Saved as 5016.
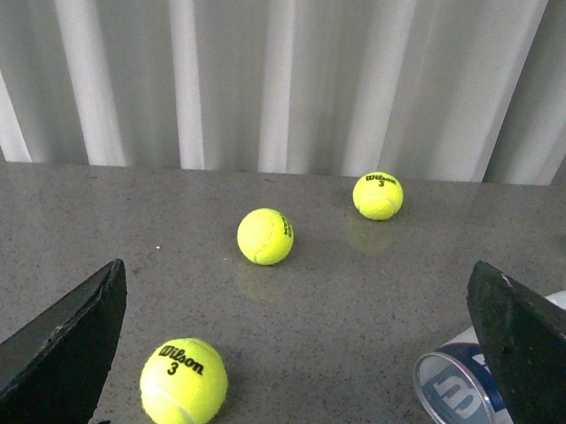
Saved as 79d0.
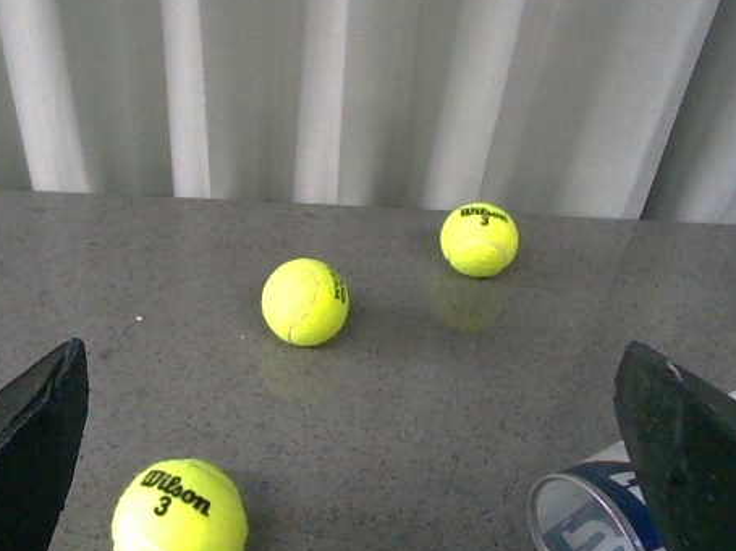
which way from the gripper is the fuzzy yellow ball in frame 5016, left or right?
left

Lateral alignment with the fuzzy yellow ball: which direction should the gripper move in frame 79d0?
left

